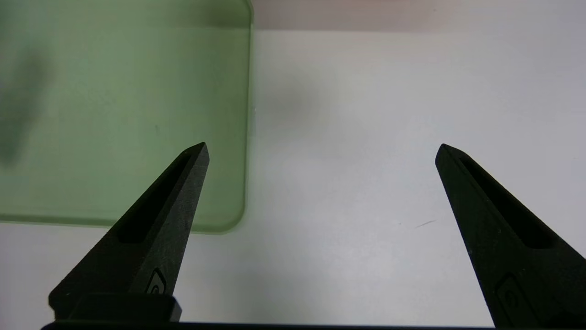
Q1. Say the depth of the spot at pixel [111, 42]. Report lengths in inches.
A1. Roughly 13.1 in

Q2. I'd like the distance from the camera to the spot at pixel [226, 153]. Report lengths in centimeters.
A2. Roughly 33.1 cm

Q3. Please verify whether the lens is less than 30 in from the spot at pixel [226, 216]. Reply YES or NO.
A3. YES

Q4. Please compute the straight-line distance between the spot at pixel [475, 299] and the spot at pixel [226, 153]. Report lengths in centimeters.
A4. Roughly 31.8 cm

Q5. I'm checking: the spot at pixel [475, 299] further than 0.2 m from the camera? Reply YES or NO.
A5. YES

